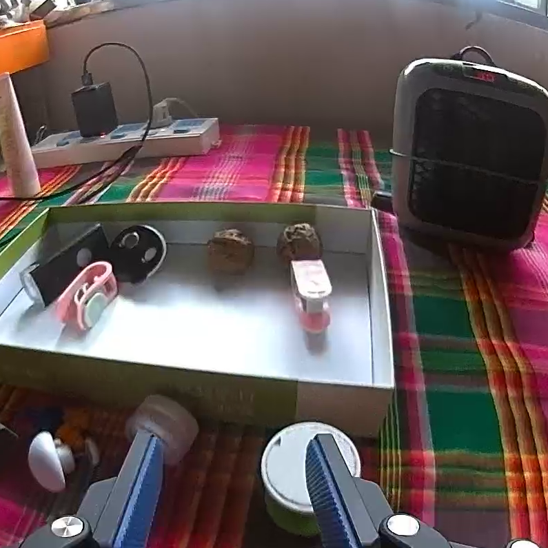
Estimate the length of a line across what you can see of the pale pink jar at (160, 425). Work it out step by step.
True size: about 2.7 cm
Edges: (136, 407), (190, 447)
Size in pixels = sqrt((190 - 136)^2 + (447 - 407)^2) = 67 px
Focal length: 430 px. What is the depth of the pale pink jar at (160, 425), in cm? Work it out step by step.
Distance from the camera = focal length * true size / size in pixels = 430 * 2.7 / 67 = 17.3 cm
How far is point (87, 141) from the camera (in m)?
0.466
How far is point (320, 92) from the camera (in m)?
0.523
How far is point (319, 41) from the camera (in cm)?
47.4
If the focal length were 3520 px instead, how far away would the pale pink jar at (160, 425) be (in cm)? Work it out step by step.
Distance from the camera = focal length * true size / size in pixels = 3520 * 2.7 / 67 = 141.9 cm
